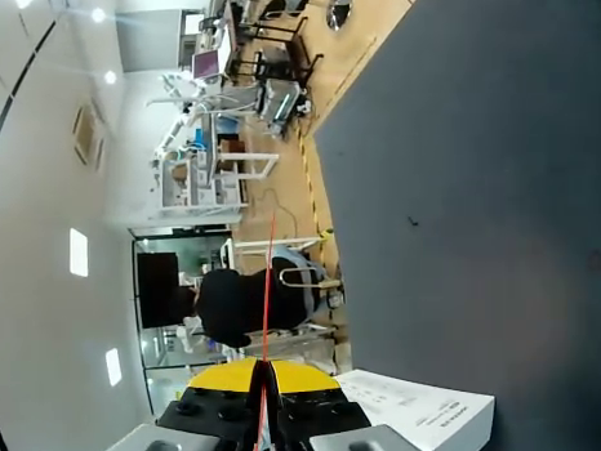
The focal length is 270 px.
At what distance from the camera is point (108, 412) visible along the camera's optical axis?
8.389 feet

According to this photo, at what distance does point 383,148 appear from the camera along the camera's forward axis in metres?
0.371

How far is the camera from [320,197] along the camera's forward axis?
2.167 m

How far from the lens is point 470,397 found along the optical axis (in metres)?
0.208

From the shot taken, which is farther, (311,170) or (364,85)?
(311,170)

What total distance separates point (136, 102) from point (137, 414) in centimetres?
638.7

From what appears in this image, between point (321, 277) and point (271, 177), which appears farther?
point (271, 177)

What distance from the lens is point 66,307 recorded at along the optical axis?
85.36 inches

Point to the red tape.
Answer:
(266,308)

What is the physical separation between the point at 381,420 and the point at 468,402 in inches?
3.87

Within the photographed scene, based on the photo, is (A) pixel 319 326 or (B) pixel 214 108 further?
(B) pixel 214 108

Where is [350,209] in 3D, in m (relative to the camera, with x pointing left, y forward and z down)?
(-0.085, 0.462, -0.028)

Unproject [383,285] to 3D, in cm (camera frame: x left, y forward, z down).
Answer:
(-12.4, 38.2, 8.6)

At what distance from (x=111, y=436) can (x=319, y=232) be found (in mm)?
4161

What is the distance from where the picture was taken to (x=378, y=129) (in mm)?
376

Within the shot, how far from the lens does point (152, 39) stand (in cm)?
375.1

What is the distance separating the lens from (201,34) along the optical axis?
4.086m

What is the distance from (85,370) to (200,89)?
371.0cm
